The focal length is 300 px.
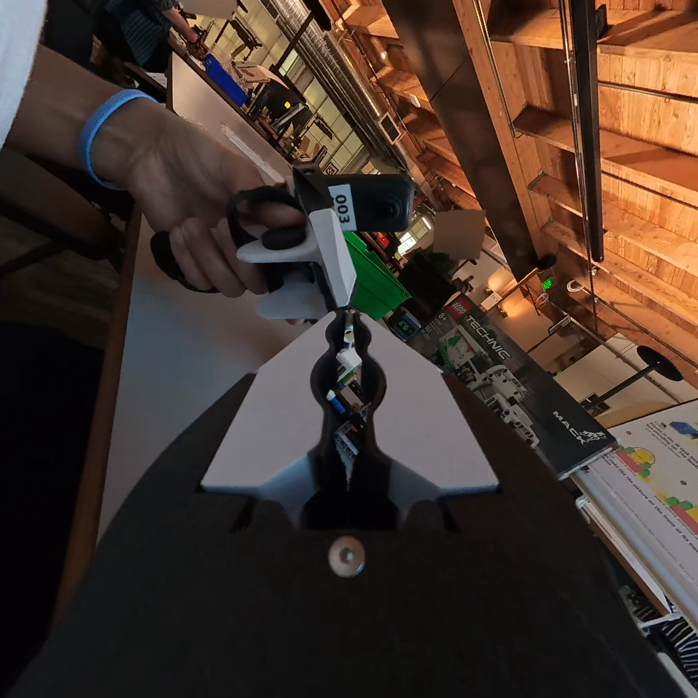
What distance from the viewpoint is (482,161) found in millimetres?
4623

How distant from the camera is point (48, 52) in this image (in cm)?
19.8

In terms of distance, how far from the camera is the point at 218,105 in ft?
3.658

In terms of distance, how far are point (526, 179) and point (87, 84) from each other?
6086 millimetres

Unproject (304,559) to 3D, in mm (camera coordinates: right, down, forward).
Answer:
(-7, 34, 49)

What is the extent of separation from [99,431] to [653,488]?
2.144 feet

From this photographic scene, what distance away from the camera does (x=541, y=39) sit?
2846 millimetres

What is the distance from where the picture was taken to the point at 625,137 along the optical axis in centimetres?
328.4

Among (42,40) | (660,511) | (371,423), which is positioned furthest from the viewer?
(42,40)

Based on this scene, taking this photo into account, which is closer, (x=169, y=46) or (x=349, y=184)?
(x=349, y=184)

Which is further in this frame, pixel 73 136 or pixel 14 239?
pixel 14 239

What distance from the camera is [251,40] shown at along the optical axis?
3718 millimetres

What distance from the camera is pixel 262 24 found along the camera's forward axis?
4.444m

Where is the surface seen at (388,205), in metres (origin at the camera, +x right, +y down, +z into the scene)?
(0.034, -0.120, 0.255)

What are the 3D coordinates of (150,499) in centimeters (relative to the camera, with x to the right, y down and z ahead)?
(-4.0, 3.1, 6.3)

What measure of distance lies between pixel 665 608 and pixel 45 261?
2605 mm

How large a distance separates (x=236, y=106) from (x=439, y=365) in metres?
2.580

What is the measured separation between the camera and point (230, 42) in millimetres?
4014

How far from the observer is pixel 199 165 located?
0.200 metres

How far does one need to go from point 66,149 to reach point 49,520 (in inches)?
9.16

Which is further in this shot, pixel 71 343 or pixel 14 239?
pixel 14 239

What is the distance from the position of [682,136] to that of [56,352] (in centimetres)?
468.3

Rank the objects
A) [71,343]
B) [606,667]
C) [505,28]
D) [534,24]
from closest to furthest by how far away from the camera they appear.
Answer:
[606,667], [71,343], [534,24], [505,28]
